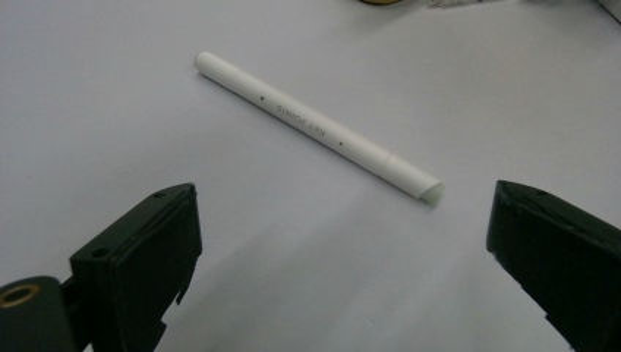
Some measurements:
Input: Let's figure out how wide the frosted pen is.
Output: 1.1 cm.
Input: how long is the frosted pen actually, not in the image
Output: 14.5 cm.
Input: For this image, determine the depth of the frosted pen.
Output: 15.2 cm.
